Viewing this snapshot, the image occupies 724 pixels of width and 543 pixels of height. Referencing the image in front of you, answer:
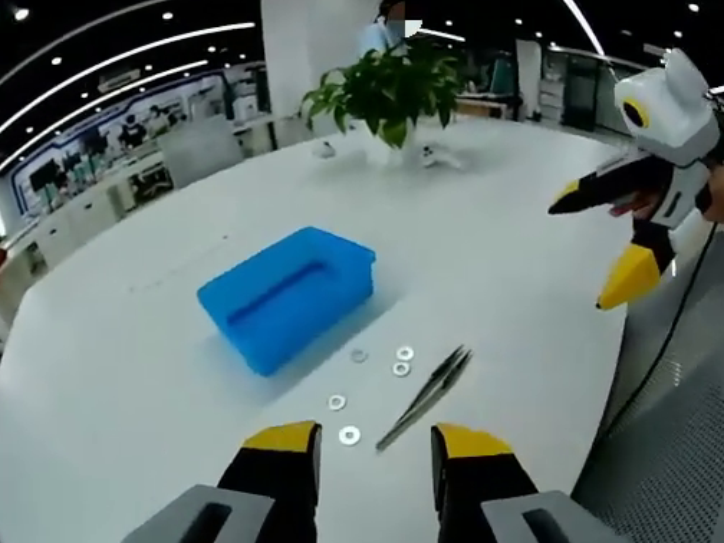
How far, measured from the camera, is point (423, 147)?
0.742 metres

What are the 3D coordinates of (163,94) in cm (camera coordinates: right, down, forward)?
(-334.6, -293.8, 358.6)

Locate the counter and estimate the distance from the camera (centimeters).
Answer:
(506, 263), 36.5 centimeters

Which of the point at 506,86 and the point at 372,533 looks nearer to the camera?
the point at 372,533

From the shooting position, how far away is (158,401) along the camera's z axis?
9.55 inches

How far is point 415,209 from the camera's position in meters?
0.520

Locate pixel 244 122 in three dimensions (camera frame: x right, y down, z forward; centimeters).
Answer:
(-129.7, -162.1, 286.0)

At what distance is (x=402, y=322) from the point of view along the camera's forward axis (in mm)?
305

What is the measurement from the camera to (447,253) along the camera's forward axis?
0.396 m

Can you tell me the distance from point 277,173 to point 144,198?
4.084 metres

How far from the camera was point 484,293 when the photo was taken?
0.324m

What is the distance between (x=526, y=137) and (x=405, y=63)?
73.8 cm

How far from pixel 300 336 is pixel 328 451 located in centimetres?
11.3

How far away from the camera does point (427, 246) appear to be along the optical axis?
417mm

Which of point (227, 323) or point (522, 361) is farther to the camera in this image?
point (227, 323)

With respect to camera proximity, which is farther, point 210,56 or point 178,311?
point 210,56

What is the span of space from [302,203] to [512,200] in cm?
41.6

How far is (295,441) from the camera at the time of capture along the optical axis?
0.291ft
